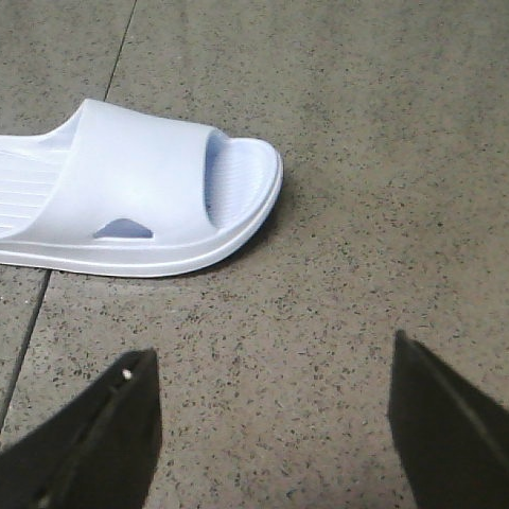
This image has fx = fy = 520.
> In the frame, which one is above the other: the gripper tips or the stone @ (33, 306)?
the stone @ (33, 306)
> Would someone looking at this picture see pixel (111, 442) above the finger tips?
no
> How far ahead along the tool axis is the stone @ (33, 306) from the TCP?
16 cm
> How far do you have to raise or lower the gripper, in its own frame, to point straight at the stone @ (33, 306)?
down by 6 cm
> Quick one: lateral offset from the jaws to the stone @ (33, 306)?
left by 13 cm
